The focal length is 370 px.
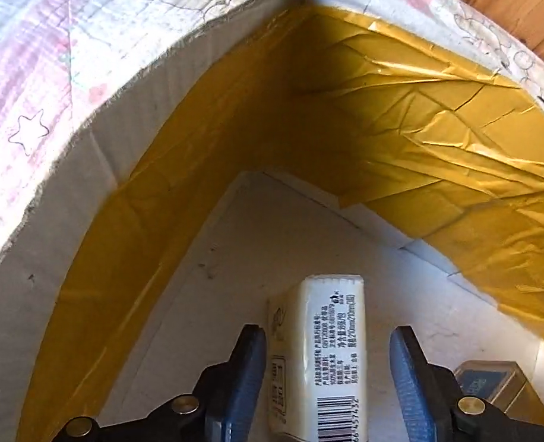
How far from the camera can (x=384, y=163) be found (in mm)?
134

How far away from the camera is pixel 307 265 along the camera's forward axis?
6.91 inches

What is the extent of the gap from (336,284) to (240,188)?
0.262 ft

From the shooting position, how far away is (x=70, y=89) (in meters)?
0.187

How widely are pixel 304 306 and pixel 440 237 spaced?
0.083 meters

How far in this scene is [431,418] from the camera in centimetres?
6.8

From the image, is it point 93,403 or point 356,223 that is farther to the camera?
point 356,223

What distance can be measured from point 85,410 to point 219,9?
0.246 meters

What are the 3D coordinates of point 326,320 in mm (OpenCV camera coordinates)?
(17, 32, 116)

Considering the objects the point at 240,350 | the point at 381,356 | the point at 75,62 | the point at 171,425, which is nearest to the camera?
the point at 171,425

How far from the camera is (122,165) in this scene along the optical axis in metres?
0.068

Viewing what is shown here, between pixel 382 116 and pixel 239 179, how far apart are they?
0.269 feet

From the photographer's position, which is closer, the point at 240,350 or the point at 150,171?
the point at 150,171

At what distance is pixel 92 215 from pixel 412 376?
8.6 cm

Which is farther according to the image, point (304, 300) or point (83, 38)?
point (83, 38)

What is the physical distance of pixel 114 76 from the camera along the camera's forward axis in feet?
0.638

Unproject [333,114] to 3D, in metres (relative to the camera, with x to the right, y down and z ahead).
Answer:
(0.021, -0.038, 0.125)

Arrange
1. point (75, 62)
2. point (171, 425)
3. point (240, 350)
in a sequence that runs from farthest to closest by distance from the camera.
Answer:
1. point (75, 62)
2. point (240, 350)
3. point (171, 425)

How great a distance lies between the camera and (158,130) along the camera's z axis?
7.4cm

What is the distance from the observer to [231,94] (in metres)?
0.096

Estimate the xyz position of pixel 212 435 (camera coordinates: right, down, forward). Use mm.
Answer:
(-15, 47, 71)

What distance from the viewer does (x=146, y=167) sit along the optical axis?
7.9cm
